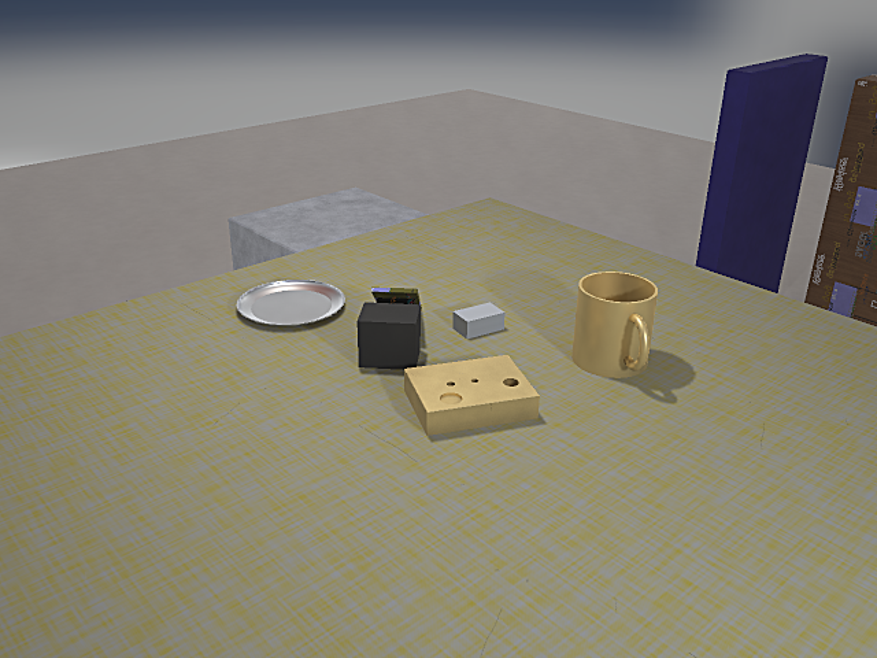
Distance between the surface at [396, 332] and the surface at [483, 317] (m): 0.135
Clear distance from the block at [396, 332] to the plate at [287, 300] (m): 0.078
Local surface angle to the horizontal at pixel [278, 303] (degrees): 0
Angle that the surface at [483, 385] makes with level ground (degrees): 1
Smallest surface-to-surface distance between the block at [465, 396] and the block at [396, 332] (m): 0.039
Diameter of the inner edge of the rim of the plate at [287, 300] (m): 0.134
